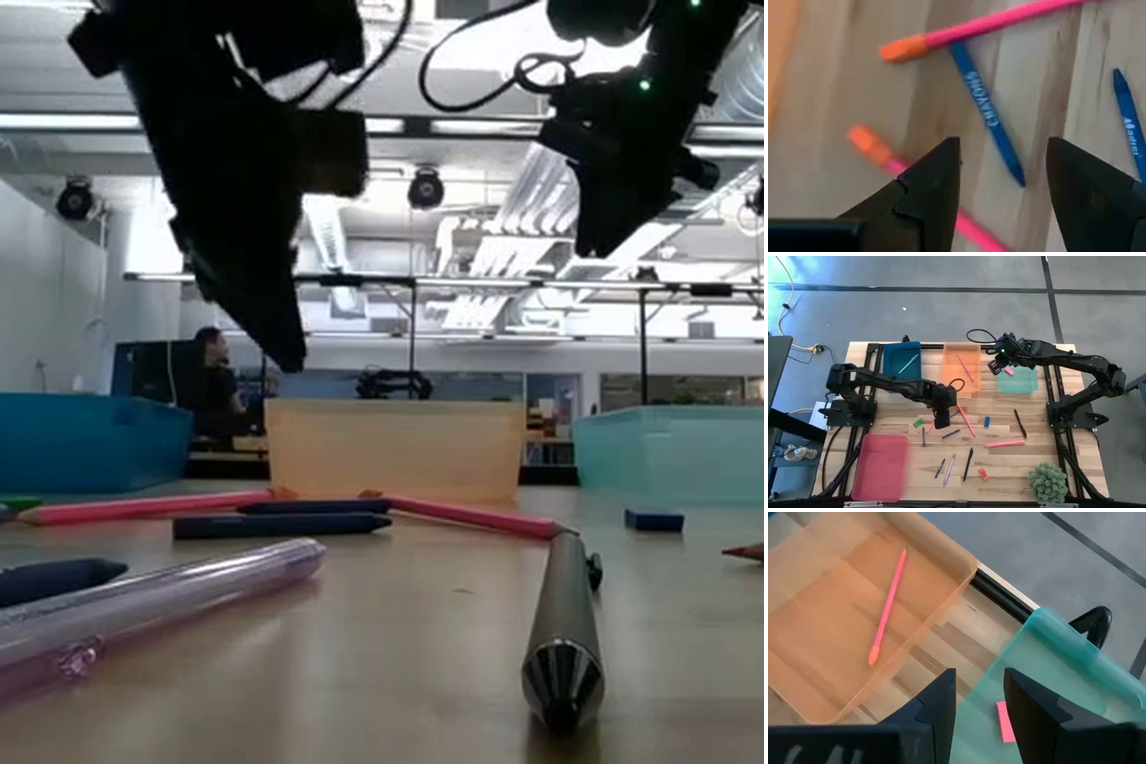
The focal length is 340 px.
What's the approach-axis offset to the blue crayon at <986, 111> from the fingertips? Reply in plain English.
The approach depth from the fingertips to the blue crayon at <986, 111> is about 71 mm.

